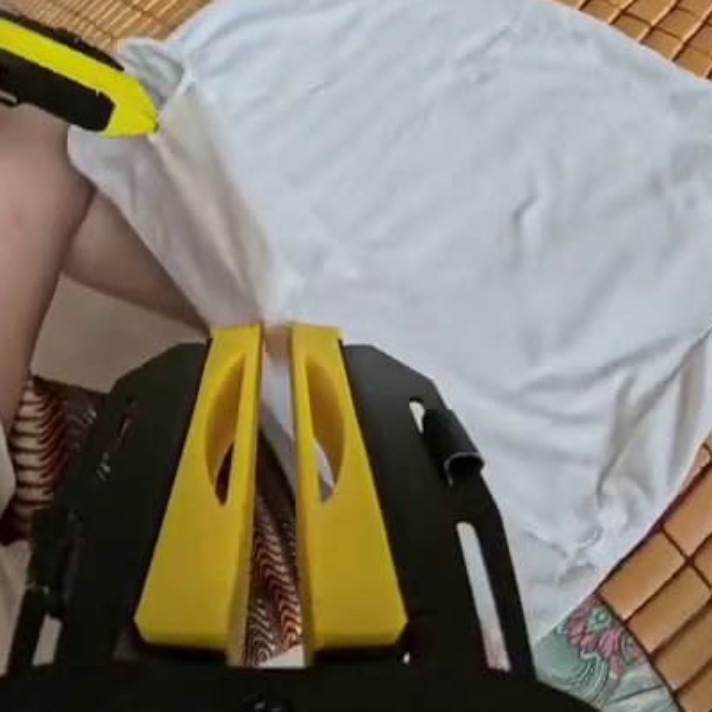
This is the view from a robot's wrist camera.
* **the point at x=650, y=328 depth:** 20 centimetres
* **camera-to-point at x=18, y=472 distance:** 30 centimetres
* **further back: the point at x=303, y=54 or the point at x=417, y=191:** the point at x=303, y=54
